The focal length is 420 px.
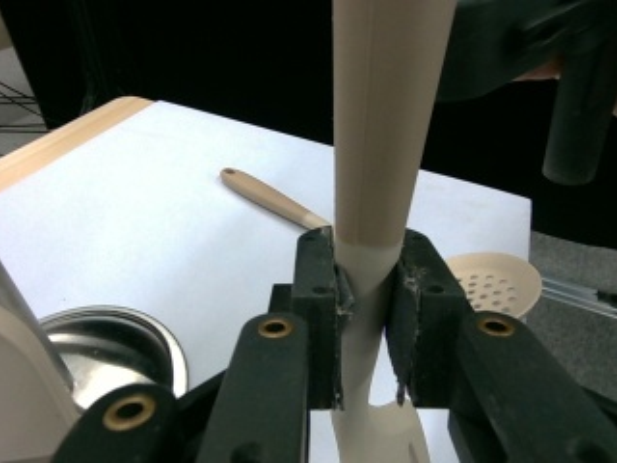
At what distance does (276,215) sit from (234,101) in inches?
40.21

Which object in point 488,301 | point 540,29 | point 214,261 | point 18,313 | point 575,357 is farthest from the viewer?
point 575,357

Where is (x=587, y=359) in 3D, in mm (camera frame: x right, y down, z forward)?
(723, 333, 1047)

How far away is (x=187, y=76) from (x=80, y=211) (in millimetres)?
1071

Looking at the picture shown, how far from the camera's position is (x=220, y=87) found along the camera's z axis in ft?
4.37

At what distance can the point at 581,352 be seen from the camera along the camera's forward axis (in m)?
1.06

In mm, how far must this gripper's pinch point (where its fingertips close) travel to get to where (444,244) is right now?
306

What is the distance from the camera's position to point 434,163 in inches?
45.42

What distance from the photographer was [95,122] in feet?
1.89

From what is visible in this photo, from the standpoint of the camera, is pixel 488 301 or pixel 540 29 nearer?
pixel 540 29

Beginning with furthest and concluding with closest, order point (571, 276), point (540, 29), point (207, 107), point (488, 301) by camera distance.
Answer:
1. point (207, 107)
2. point (571, 276)
3. point (488, 301)
4. point (540, 29)

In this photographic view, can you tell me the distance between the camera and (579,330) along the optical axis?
1112 mm

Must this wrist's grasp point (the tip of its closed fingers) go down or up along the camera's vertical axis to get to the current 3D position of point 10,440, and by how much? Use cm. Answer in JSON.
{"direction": "down", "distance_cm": 7.4}

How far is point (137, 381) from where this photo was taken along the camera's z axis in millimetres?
280

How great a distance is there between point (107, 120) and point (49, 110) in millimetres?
1088

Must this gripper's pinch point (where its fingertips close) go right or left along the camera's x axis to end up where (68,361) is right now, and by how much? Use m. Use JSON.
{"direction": "left", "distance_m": 0.176}

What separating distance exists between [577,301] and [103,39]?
63.50 inches

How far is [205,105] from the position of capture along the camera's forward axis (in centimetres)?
140.2

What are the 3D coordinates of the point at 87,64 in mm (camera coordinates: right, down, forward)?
(-698, -529, 1347)

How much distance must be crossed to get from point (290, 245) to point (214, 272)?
0.237 feet

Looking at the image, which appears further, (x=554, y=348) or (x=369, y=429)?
(x=554, y=348)

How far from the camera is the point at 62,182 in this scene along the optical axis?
450mm

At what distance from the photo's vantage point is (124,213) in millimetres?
417

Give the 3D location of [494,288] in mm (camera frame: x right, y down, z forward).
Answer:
(145, 44, 318)

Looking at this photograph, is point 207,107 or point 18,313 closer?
point 18,313

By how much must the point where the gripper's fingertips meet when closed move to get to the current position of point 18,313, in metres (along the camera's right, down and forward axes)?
(-0.152, 0.031, 0.091)

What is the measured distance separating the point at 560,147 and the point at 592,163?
0.057 ft
